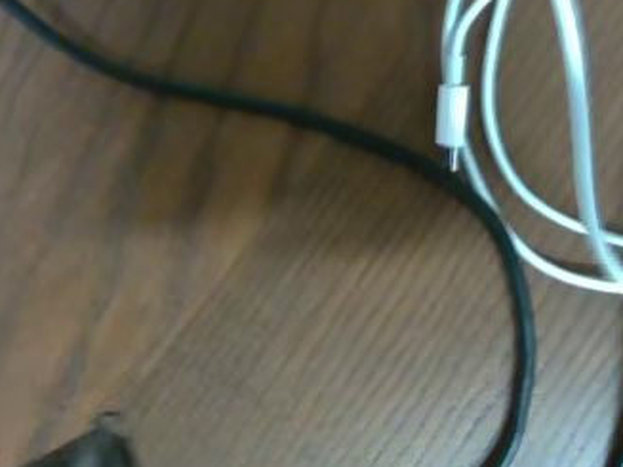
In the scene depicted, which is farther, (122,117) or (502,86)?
(122,117)

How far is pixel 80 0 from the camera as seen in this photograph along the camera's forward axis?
20.8 centimetres

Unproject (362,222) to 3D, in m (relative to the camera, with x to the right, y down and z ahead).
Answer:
(0.016, -0.003, 0.186)

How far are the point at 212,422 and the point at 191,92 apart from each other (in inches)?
3.94

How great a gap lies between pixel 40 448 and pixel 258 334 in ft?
0.26

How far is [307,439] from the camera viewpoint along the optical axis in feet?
0.61

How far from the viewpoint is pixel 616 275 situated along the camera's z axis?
16.8 centimetres

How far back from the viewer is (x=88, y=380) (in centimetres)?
20.3

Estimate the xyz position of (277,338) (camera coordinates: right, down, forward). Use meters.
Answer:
(-0.010, 0.032, 0.190)

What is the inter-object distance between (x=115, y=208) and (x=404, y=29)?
10.3cm

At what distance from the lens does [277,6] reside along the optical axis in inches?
7.63

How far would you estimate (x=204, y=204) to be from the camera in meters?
0.20

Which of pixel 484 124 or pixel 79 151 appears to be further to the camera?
pixel 79 151

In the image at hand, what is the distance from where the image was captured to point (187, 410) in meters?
0.20

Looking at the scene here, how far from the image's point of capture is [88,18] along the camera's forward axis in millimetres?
207

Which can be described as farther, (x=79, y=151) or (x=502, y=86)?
(x=79, y=151)

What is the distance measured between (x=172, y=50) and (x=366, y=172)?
0.230 ft

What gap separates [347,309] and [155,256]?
2.42 inches

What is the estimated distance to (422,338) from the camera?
18.1cm

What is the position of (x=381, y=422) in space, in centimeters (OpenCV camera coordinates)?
(2.1, 5.7, 18.2)

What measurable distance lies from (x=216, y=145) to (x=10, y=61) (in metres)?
0.07
